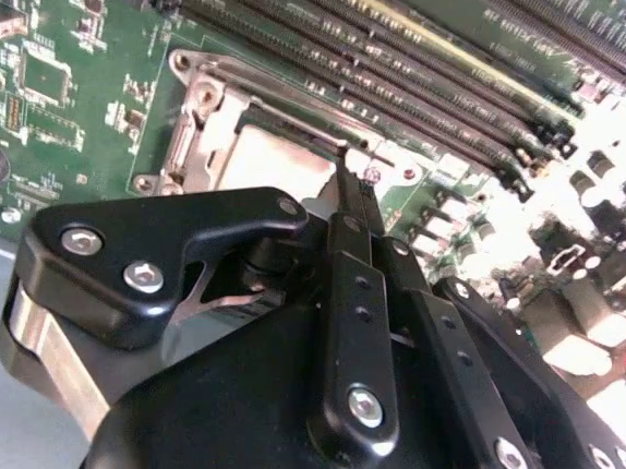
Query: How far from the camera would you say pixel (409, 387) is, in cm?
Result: roughly 8.0 cm
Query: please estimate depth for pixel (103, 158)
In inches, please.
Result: roughly 6.9 in
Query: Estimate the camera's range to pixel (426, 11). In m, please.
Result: roughly 0.136 m
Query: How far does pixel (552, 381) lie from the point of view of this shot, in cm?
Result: roughly 9.7 cm
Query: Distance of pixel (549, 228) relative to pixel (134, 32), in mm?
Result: roughly 180 mm
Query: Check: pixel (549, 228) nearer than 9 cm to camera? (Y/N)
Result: N
